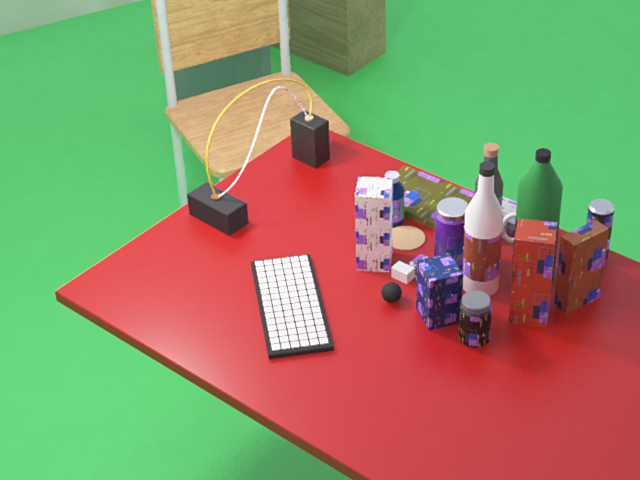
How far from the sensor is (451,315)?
2563 mm

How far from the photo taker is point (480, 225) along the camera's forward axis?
2537mm

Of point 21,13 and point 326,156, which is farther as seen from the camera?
point 21,13

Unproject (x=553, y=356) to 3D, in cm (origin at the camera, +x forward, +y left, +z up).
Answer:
(250.0, -45.4, -22.6)

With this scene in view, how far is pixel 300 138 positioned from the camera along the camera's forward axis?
3014 millimetres

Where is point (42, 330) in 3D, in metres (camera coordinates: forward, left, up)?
(3.780, 0.815, -0.266)

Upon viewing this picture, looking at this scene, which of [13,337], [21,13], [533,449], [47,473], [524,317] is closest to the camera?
[533,449]

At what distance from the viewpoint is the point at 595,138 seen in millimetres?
4490

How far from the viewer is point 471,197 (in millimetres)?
2892

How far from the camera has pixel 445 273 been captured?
2509 mm

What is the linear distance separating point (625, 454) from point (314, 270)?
766 mm

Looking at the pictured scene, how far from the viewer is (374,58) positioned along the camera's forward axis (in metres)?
4.96

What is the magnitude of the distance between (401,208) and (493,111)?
192.6cm

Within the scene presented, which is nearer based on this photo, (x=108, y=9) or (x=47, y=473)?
(x=47, y=473)

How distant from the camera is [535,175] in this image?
2516 mm

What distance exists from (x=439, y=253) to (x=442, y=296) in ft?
0.61

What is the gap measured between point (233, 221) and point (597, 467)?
98.1cm
